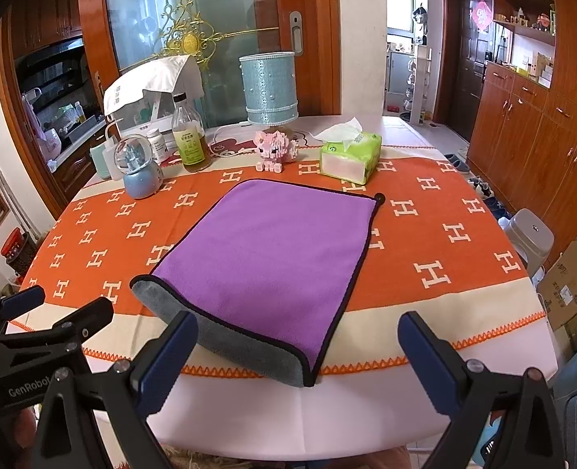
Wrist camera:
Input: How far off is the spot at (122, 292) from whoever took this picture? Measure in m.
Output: 0.338m
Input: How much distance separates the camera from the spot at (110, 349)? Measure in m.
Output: 0.267m
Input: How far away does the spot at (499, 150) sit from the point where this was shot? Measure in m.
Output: 1.348m
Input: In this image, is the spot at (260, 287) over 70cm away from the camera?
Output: no
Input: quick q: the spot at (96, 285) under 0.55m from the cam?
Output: yes
